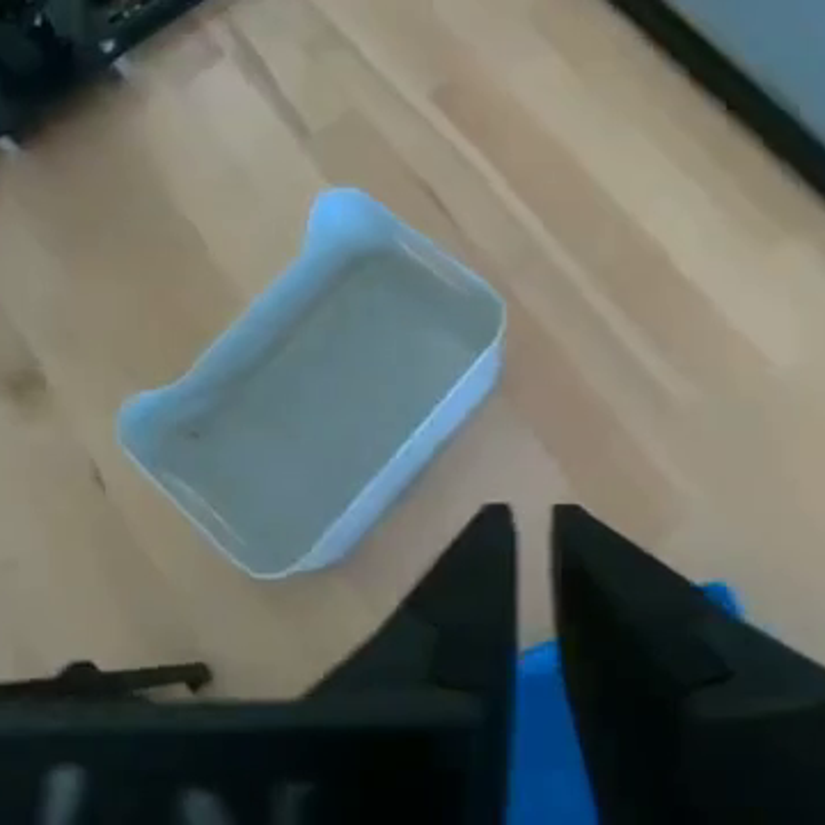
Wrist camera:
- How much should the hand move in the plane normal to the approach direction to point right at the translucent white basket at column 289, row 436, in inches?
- Move 5.0in left and 4.8in down.
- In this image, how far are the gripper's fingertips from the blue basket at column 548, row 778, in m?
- Roughly 0.339m.
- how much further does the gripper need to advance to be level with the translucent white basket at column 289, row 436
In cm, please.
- Close to 34.0cm.
